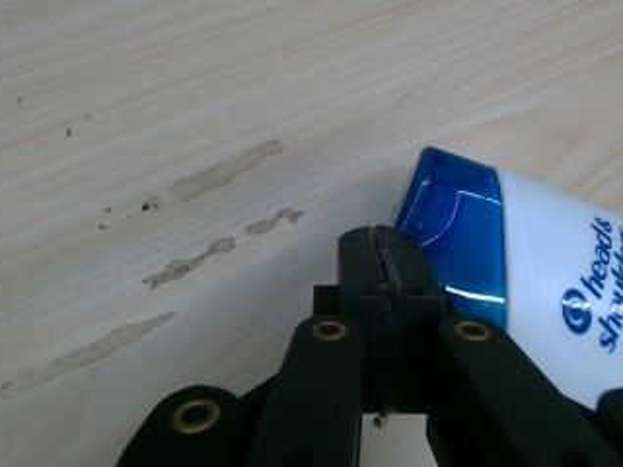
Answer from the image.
Of pixel (513, 281) and pixel (59, 51), which lies nearer to the camera?
Answer:
That's pixel (513, 281).
Which one is less deep in the scene, pixel (394, 378) or pixel (277, 195)?
Answer:
Pixel (394, 378) is nearer.
Give me the range from the camera to pixel (250, 296). (in centimetres)
Answer:
Depth: 13.1 cm.
distance from camera to pixel (368, 129), in centimetres?
Answer:
About 15.5 cm.
In the actual world, pixel (513, 281) is how far from pixel (394, 378), in centimetres?
Answer:
4.7 cm
how far away is pixel (109, 148) from the camera in this shot
(in centimetres)
Answer:
14.7 cm from the camera.
